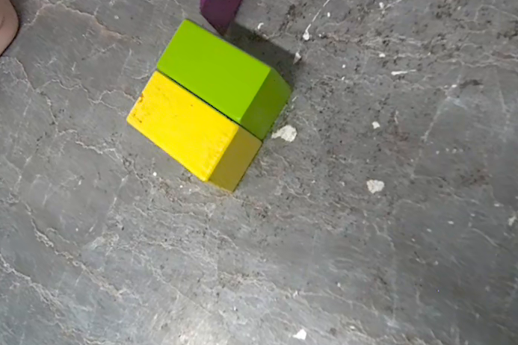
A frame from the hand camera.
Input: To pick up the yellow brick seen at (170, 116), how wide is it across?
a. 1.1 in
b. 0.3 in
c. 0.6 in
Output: a
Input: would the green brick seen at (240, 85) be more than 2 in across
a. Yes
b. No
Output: b
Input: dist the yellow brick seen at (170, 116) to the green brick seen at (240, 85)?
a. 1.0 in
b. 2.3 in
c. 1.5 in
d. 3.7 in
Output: c
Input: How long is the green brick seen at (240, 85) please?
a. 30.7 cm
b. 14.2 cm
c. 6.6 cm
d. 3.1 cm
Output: c
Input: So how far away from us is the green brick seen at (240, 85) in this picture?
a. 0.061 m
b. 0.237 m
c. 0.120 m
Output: b
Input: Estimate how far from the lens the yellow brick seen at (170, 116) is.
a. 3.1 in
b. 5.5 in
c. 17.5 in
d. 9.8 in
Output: d
